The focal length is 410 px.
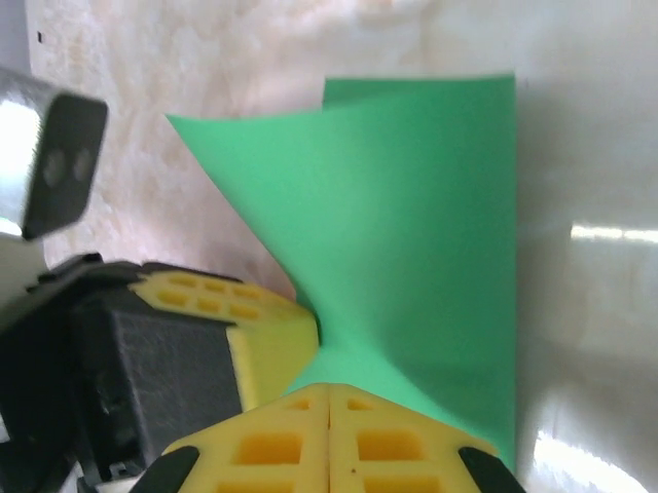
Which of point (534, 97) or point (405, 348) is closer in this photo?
point (534, 97)

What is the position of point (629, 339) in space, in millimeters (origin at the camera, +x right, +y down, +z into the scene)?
(63, 19, 84)

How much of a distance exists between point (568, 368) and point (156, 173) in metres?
0.234

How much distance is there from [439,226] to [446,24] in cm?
5.4

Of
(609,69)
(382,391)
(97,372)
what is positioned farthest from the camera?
(382,391)

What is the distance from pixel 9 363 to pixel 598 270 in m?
0.137

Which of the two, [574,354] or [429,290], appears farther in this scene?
[429,290]

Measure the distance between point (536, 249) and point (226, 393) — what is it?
9.1 centimetres

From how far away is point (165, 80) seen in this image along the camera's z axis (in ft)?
0.746

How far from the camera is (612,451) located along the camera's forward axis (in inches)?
3.46

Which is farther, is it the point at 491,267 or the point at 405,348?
the point at 405,348

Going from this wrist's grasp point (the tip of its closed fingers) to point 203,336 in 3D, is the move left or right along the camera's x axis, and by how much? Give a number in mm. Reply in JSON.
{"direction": "left", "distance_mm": 36}

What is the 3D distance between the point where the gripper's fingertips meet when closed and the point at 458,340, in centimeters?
4.0

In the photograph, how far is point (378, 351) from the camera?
0.131 m

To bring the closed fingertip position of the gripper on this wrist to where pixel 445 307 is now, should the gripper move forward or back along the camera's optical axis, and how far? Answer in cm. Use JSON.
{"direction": "forward", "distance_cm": 1.8}

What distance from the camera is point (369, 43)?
0.126 metres

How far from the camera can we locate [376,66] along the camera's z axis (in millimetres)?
124

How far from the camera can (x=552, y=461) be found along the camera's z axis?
97 mm

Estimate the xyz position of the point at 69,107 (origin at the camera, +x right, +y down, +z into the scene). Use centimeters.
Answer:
(-6.4, -3.6, 9.9)

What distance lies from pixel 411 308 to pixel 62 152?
0.340 ft

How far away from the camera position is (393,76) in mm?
120

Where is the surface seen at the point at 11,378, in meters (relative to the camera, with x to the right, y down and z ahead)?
(-0.075, 0.030, 0.095)

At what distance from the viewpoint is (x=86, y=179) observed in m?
0.123

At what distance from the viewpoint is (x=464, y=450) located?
0.062m

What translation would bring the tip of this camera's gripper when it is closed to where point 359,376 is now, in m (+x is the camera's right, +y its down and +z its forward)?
(0.010, 0.008, 0.045)

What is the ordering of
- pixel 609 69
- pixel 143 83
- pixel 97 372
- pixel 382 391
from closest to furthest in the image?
1. pixel 609 69
2. pixel 97 372
3. pixel 382 391
4. pixel 143 83
